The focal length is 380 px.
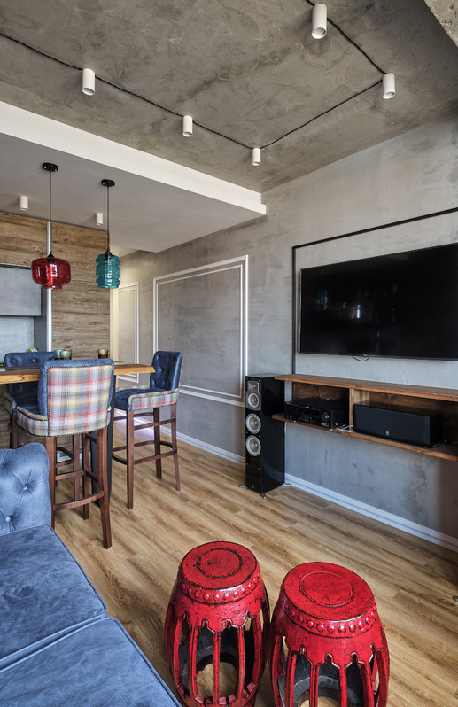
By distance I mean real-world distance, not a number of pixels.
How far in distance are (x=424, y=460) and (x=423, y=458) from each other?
0.05ft

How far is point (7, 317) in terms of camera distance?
165 inches

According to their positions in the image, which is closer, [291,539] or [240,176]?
[291,539]

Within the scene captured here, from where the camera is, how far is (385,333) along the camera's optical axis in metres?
2.65

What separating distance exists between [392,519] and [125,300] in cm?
505

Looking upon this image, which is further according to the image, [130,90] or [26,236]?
[26,236]

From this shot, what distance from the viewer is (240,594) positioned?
128 cm

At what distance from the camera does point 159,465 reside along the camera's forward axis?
144 inches

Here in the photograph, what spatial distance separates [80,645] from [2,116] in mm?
2712

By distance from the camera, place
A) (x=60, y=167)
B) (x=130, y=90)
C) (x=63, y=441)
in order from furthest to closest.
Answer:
(x=63, y=441) → (x=60, y=167) → (x=130, y=90)

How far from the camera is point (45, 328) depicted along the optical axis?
4093mm

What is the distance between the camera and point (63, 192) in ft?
10.5

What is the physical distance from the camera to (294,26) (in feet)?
5.65

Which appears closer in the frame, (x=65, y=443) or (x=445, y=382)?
(x=445, y=382)

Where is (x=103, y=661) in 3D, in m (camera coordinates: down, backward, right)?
(0.79, -1.03, -0.32)

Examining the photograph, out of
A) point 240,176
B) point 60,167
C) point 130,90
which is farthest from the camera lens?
point 240,176

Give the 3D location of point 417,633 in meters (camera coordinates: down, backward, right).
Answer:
(1.28, -1.77, 0.87)

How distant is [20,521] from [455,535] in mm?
2470

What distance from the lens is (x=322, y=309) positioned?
3.06m

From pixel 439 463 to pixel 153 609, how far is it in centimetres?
190

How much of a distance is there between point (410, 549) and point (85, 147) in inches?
134

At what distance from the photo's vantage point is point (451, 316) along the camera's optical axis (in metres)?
2.33

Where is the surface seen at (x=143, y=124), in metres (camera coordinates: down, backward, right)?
(-1.55, -2.54, -0.58)
